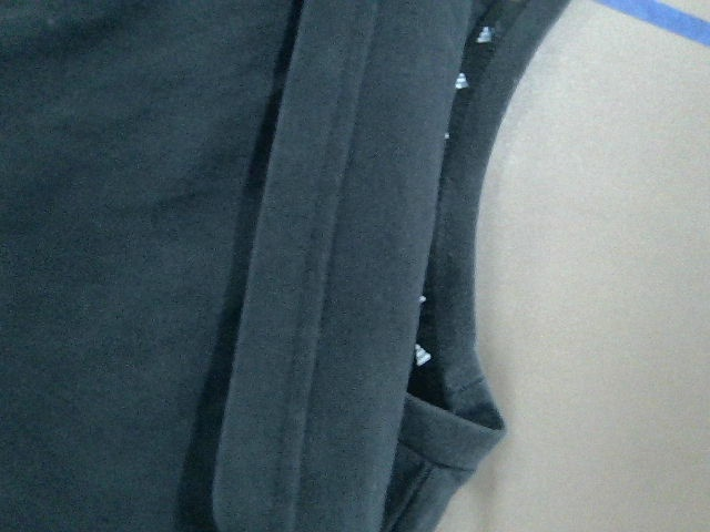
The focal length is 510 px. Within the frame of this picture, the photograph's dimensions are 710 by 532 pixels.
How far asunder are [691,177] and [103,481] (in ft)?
0.754

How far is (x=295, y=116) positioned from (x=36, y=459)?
12.5 cm

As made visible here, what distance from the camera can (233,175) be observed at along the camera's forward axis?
6.35 inches

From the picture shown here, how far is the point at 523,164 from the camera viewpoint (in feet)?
0.608

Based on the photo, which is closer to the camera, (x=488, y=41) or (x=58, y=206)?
(x=58, y=206)

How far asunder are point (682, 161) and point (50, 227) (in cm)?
22.3

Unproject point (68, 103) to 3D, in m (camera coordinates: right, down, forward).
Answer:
(-0.087, -0.048, 0.154)

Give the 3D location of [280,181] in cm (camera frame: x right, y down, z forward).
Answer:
(-2.3, -2.5, 15.5)

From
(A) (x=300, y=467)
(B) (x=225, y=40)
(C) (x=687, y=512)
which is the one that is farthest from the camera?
(C) (x=687, y=512)

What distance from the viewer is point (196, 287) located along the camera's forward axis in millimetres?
157

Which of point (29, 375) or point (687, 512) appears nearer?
point (29, 375)

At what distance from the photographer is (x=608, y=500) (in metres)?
0.180

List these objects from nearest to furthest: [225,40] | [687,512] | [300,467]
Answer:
[300,467], [225,40], [687,512]

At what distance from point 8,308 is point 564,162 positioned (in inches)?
7.39

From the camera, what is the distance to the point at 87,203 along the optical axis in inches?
6.02

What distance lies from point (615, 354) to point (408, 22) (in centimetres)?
13.6

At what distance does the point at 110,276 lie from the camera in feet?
0.500

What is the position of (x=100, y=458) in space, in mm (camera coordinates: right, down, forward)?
(-74, 56, 148)

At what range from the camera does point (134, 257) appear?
154 millimetres

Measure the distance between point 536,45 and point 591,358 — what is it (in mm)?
115

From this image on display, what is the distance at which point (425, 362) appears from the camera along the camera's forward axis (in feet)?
0.548

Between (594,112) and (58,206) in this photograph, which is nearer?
(58,206)

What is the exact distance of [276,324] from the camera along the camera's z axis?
0.147 meters
